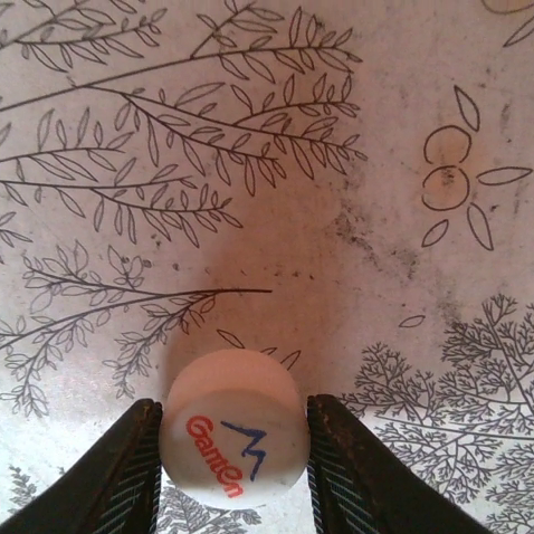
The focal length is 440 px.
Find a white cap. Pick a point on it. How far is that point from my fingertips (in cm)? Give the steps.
Where the fingertips would meet: pixel (235, 417), depth ≈ 9.6 cm
White cap: pixel (232, 430), depth ≈ 8.5 cm
Forward = object depth − fingertip depth = 8.5 − 9.6 = -1.1 cm
Right of the fingertips ≈ -0.1 cm
Down from the fingertips ≈ -0.1 cm
Distance = √(forward² + right² + down²) = √((-1.1)² + (-0.1)² + (-0.1)²) = 1.1 cm
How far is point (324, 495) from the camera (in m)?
0.082
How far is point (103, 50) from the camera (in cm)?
8.0
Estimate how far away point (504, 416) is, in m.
0.101
